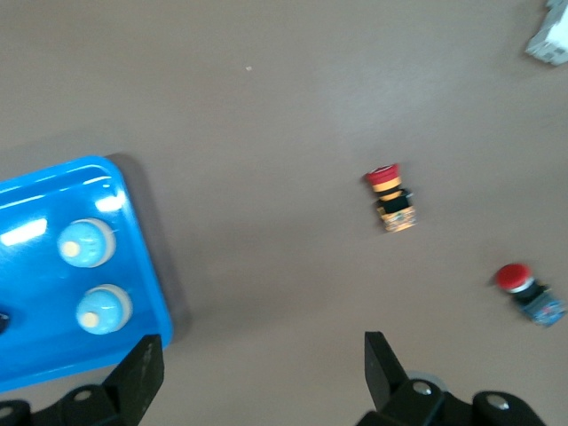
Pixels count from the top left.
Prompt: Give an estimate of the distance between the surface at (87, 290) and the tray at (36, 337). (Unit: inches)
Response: Approximately 4.1 inches.

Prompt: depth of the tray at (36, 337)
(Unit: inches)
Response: I'd say 18.7 inches.

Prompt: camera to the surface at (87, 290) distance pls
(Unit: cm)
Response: The surface at (87, 290) sits about 46.3 centimeters away.

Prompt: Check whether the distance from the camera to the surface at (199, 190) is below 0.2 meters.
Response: No

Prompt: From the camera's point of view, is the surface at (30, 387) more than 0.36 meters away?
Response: Yes

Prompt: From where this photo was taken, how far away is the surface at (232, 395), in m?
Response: It's roughly 0.474 meters from the lens.

